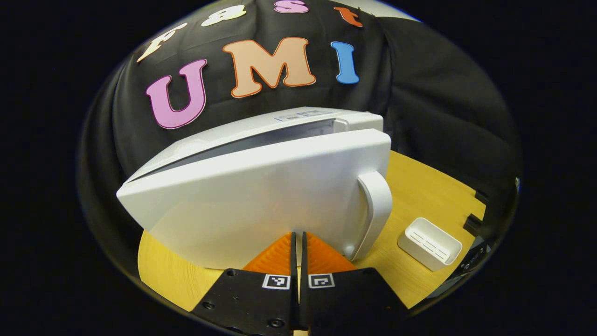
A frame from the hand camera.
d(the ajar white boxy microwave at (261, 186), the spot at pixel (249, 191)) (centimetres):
1.0
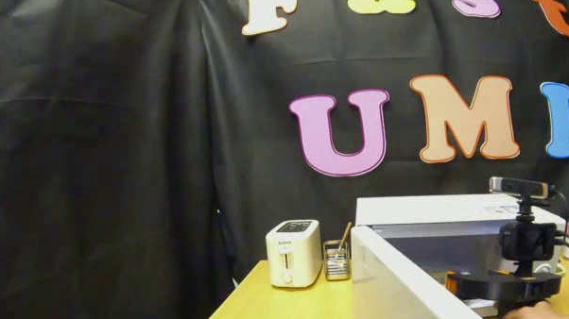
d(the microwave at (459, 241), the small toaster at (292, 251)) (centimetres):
37.9
